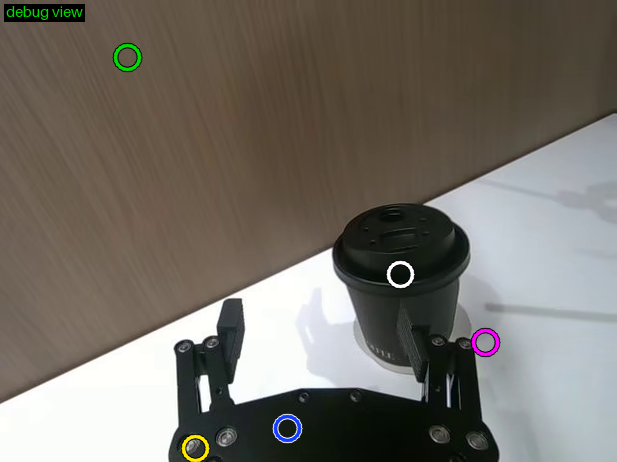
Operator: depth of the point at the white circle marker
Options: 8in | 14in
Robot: 8in
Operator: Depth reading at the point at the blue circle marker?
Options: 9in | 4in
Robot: 4in
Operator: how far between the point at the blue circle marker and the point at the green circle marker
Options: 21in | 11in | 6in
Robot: 11in
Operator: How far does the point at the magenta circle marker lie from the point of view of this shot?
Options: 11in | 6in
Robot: 11in
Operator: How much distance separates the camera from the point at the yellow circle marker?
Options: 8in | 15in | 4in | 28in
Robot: 4in
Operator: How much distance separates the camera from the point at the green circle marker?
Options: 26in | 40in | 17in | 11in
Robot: 11in
